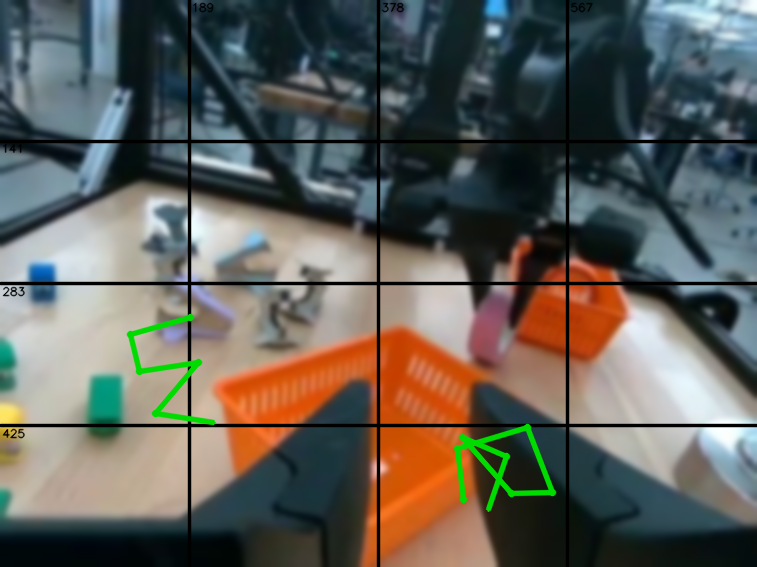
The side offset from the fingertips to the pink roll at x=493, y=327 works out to 8.6 cm right.
